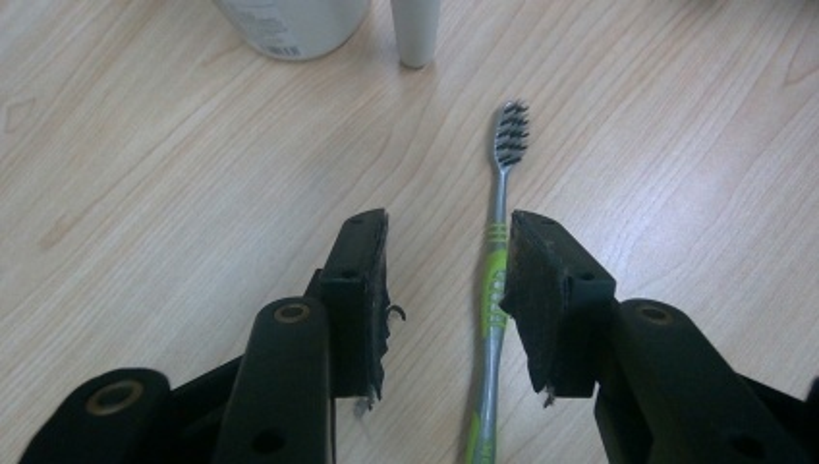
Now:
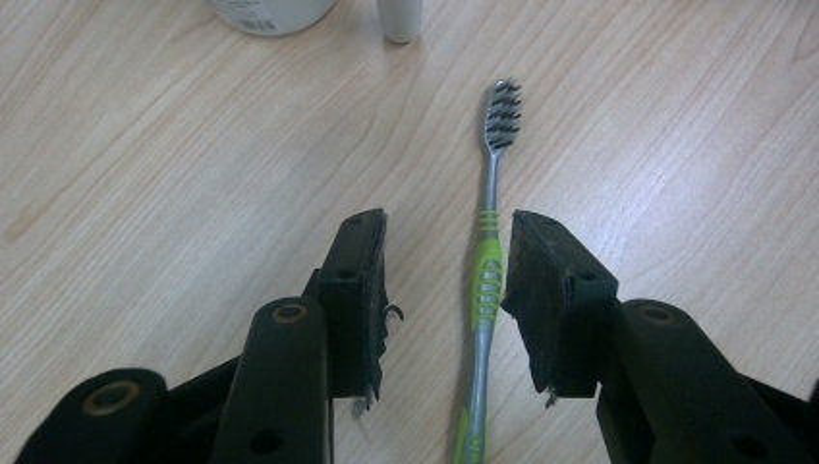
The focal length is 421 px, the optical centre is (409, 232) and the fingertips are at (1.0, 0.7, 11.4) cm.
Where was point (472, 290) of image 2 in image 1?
[483, 299]
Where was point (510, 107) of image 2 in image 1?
[519, 126]
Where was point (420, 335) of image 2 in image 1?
[431, 342]
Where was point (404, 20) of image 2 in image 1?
[419, 46]
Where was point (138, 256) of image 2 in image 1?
[163, 264]
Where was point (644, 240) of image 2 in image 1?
[647, 253]
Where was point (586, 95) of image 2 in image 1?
[589, 116]
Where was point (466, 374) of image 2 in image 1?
[477, 381]
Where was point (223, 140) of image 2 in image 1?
[247, 156]
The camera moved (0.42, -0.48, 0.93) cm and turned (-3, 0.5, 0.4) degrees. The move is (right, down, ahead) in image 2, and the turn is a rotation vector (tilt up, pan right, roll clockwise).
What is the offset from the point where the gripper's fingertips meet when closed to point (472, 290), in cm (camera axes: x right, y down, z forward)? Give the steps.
In image 1: (483, 299)
Lens distortion: small
Without the rotation = (483, 299) rotated by (3, -0.5, -0.4) degrees = (479, 276)
Parallax in y = 276 − 290 = -14 px
Pixels from centre = 276 − 232 = 44 px
Depth = (focal length × move down − pixels from centre × move ahead) / parallax = (421 × (-0.48) − 44 × 0.93) / (-14) = (-202.08 − 40.92) / (-14) = -243 / (-14) = 17.4 cm
Right of the camera = (x − centre x) × depth / focal length = (472 − 409) × 17.4 / 421 = 2.6 cm
Down from the camera = (y − centre y) × depth / focal length = (290 − 232) × 17.4 / 421 = 2.4 cm
From the fingertips = (right, down, depth) − fingertips = (2.6, 2.4, 17.4) − (1.0, 0.7, 11.4) = (1.6, 1.7, 6.0) cm
Would closing now pinch that exact spot? no
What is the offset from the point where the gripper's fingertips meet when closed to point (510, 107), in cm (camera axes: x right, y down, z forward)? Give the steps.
In image 1: (519, 126)
Lens distortion: small
Without the rotation = (519, 126) rotated by (3, -0.5, -0.4) degrees = (516, 102)
Parallax in x = 516 − 510 = 6 px, too small to triangulate
Estimated depth ≈ 17.1 cm
Right of the camera = (x − centre x) × depth / focal length = (510 − 409) × 17.1 / 421 = 4.1 cm
Down from the camera = (y − centre y) × depth / focal length = (107 − 232) × 17.1 / 421 = -5.1 cm
From the fingertips = (right, down, depth) − fingertips = (4.1, -5.1, 17.1) − (1.0, 0.7, 11.4) = (3.1, -5.8, 5.7) cm
Would closing now pinch that exact spot? no
